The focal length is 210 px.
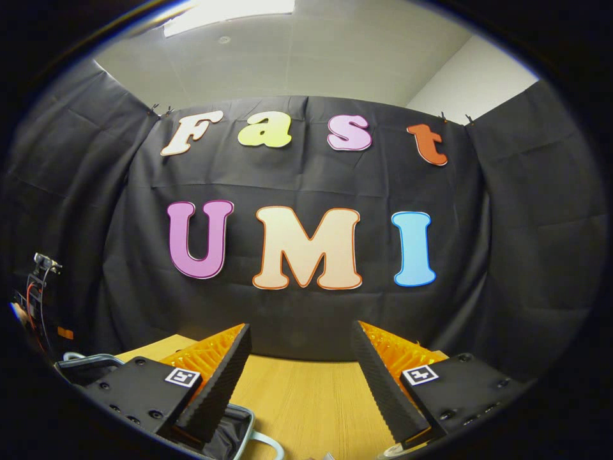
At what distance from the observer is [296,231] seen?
2.287 ft

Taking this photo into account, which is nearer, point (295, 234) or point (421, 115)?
point (295, 234)

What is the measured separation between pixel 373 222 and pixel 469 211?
1.753 feet

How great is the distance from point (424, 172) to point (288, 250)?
28.36 inches

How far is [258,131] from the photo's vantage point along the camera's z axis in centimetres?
80.3

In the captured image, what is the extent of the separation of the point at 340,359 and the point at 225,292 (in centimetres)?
51.8

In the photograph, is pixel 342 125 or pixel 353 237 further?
pixel 342 125

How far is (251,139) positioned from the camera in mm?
790

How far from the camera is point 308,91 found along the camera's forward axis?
6.163 ft

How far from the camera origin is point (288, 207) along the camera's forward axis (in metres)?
0.715

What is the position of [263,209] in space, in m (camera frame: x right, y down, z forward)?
(-0.151, -0.081, 0.701)

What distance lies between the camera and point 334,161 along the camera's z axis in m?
0.803

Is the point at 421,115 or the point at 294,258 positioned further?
the point at 421,115

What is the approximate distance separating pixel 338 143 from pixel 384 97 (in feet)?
6.424

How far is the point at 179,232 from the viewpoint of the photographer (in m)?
0.663

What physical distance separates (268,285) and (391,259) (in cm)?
45.9

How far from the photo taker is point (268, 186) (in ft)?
2.376

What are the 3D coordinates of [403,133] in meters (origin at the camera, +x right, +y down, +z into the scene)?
(0.487, -0.548, 0.829)

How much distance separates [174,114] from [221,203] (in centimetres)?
86.7

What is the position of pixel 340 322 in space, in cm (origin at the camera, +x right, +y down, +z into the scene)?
(12.2, 36.8, 64.3)

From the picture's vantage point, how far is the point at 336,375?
54.0 centimetres
